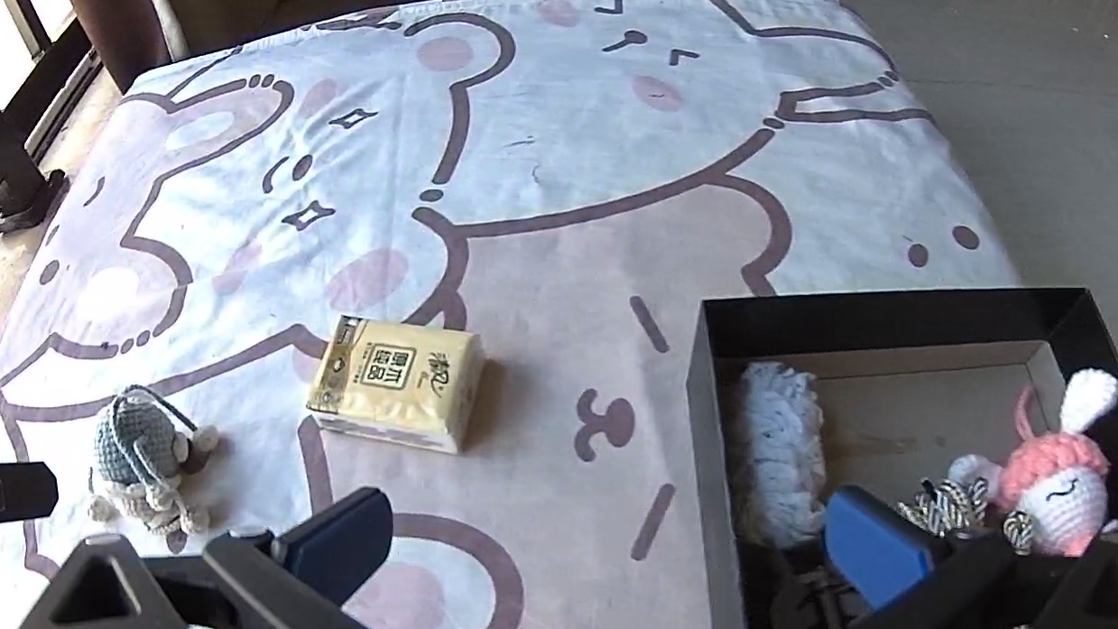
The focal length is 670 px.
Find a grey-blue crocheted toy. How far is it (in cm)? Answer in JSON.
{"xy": [142, 456], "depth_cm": 25.2}
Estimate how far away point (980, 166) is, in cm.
67.4
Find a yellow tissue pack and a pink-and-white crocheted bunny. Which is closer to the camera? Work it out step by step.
Yellow tissue pack: pixel (396, 383), depth ≈ 29.4 cm
Pink-and-white crocheted bunny: pixel (1062, 487), depth ≈ 23.3 cm
Depths: 23.3 < 29.4
Closer to the camera: pink-and-white crocheted bunny
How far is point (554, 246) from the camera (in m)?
0.372
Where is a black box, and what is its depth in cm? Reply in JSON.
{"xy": [719, 451], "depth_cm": 23.4}
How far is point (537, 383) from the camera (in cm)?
32.4
